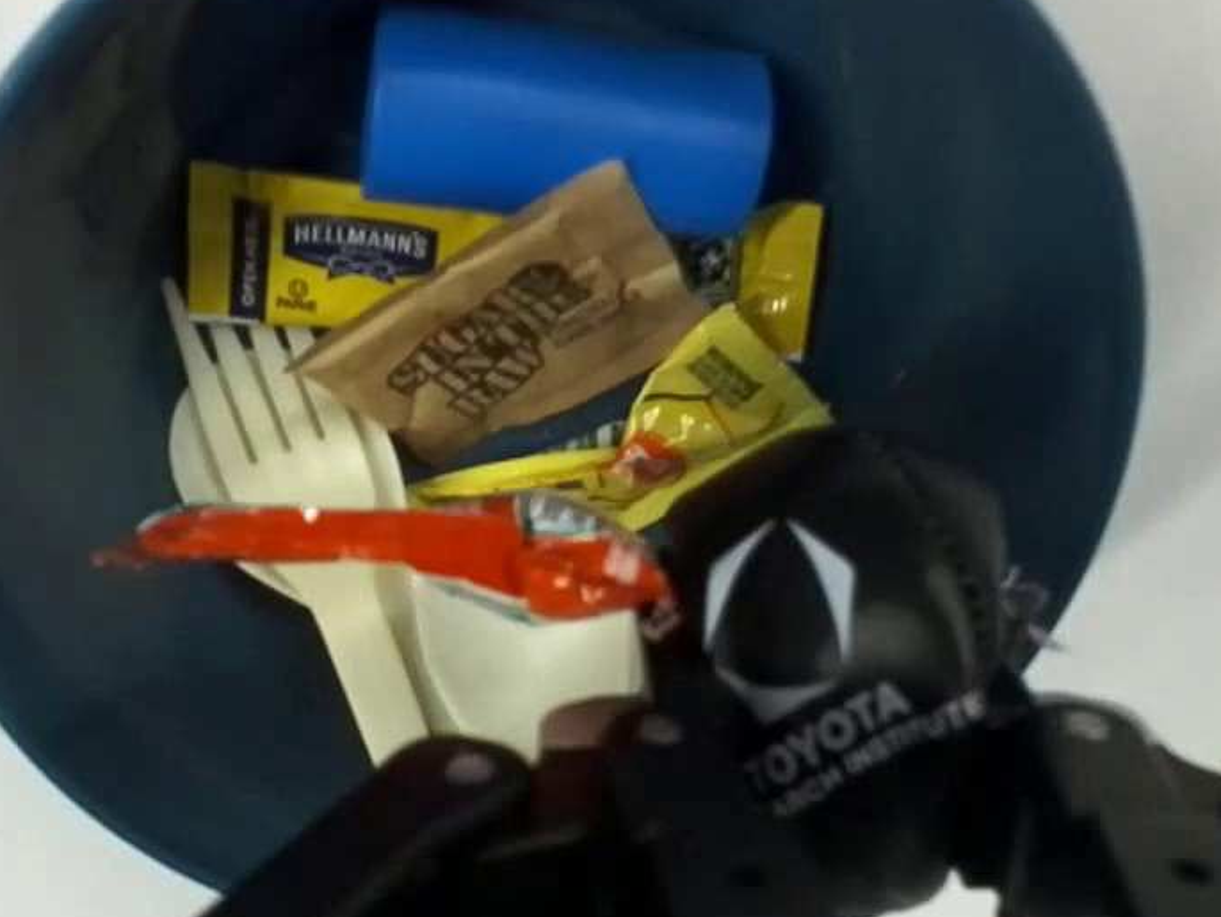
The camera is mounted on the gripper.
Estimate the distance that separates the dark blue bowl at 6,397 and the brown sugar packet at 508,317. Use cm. That's roughly 7.4cm.
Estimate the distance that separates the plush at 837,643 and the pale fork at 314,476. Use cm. That's roughly 10.1cm.
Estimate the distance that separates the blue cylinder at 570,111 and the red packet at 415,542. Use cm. That's roughly 6.8cm.
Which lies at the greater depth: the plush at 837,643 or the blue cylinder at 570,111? It would be the blue cylinder.
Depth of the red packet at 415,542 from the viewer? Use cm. Around 17.5cm.
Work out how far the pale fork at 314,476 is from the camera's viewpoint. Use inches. That's 8.3in.
